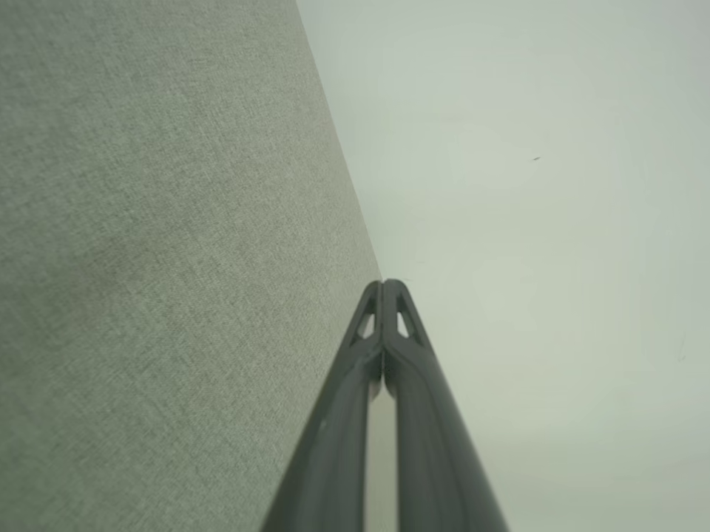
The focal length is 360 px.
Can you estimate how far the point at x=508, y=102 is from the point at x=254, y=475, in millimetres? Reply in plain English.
537 mm
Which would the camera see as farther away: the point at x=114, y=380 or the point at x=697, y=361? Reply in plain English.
Probably the point at x=697, y=361.
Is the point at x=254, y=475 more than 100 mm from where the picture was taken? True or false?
true
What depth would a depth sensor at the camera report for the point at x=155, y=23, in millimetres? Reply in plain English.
Estimated at 206 mm.
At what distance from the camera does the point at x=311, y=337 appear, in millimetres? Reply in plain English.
Roughly 297 mm from the viewpoint.
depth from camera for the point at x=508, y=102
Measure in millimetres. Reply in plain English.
500 mm, roughly.
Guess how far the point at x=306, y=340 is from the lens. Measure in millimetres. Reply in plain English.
Around 286 mm.
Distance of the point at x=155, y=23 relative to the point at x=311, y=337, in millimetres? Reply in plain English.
roughly 227 mm
